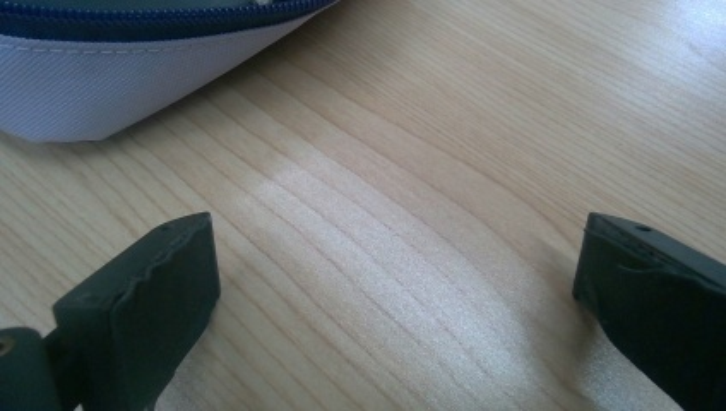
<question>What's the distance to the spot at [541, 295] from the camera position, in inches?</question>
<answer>Estimated at 3.7 inches.</answer>
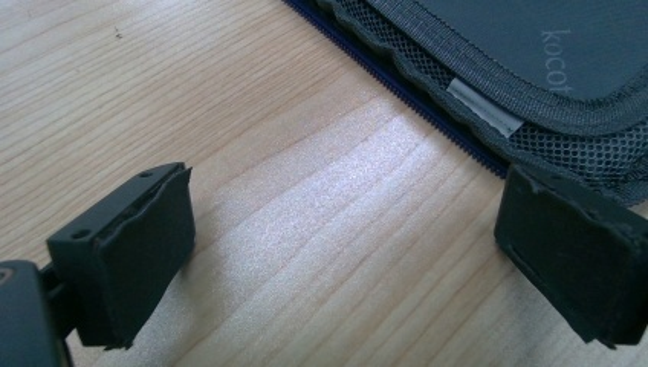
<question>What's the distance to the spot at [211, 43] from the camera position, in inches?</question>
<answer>Estimated at 5.0 inches.</answer>
